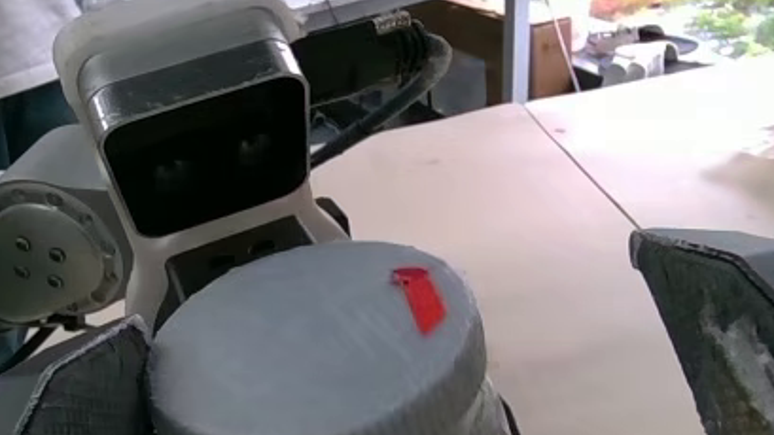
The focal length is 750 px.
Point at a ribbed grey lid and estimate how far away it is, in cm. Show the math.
Location: (298, 382)
Edge pixels: (151, 400), (482, 339)
Span in the image = sqrt((482 - 151)^2 + (400 - 339)^2) = 337 px
True span: about 4.4 cm
Depth = focal length * true span / span in the image = 750 * 4.4 / 337 = 9.8 cm
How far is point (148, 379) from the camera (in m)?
0.102
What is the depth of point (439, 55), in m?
0.175
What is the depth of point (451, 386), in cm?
9.1
